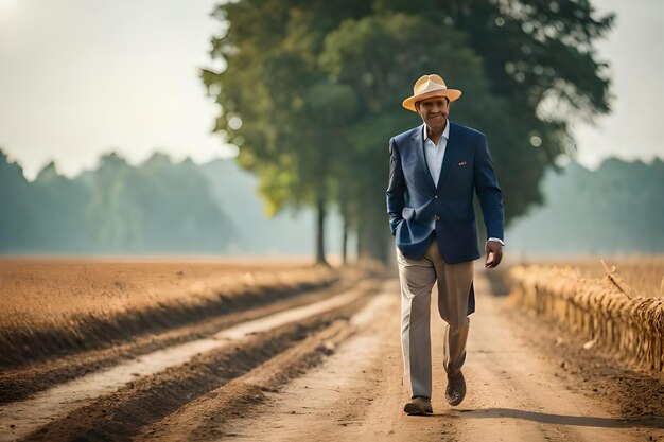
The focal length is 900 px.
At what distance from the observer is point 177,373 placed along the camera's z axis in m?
9.05

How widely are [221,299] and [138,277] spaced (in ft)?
11.3

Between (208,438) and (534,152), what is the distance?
102 ft

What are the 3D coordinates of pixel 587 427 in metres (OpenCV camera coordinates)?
(1.81, 1.46, 6.39)

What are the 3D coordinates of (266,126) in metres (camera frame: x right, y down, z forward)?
(-2.58, -3.73, 35.66)

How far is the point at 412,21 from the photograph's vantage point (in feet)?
106

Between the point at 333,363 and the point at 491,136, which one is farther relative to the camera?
the point at 491,136

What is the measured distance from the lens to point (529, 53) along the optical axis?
3769 cm

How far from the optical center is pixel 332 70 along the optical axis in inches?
1320

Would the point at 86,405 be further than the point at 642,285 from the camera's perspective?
No

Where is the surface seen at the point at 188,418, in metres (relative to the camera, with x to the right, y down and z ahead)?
(-1.09, 1.50, 6.85)

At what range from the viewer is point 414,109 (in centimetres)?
738

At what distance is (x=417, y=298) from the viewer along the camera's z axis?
7023 millimetres

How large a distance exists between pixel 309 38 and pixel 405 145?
29.2 metres

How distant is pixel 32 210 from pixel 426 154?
43.6m

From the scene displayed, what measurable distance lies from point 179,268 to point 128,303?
858 centimetres

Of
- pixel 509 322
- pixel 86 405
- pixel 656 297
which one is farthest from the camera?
pixel 509 322

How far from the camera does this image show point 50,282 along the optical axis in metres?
12.9

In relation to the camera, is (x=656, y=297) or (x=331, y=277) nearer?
(x=656, y=297)

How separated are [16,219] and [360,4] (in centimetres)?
1617

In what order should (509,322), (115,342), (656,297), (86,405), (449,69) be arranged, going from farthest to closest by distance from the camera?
(449,69)
(509,322)
(115,342)
(656,297)
(86,405)

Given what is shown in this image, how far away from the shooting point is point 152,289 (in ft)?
52.2

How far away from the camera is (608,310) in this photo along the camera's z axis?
1133 cm
